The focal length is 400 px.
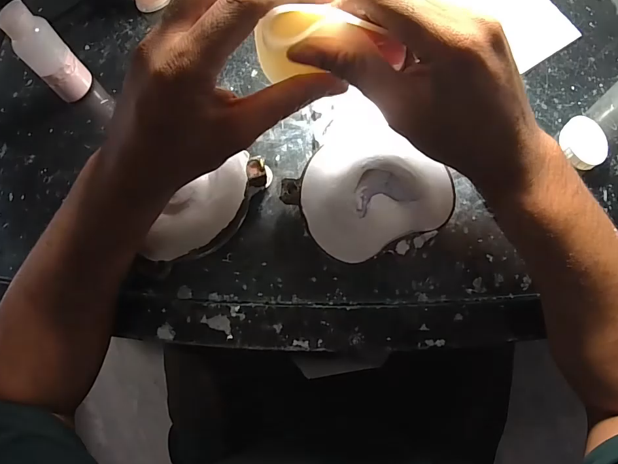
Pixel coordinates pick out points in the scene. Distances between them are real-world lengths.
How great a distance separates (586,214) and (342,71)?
15.8 cm

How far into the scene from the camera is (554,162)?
192 millimetres

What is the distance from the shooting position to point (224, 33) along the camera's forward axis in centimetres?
14.8

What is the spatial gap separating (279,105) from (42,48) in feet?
0.774

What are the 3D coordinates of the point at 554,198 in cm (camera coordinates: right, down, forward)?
(13.3, -1.7, 18.9)

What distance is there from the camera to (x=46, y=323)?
214mm

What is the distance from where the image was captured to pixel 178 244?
0.263 m

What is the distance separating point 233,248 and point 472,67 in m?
0.205

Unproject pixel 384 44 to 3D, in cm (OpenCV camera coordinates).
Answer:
(3.8, -9.5, 18.7)

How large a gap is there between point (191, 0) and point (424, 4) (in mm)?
103

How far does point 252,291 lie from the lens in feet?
0.939

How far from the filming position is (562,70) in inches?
12.22

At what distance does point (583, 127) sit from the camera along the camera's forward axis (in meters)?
0.280

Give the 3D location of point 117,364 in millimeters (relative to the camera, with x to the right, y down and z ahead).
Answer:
(-543, 382, 1008)

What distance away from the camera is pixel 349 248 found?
0.855 feet

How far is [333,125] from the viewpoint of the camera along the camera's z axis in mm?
300

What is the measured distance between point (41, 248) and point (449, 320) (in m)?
0.282

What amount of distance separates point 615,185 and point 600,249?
0.489 feet
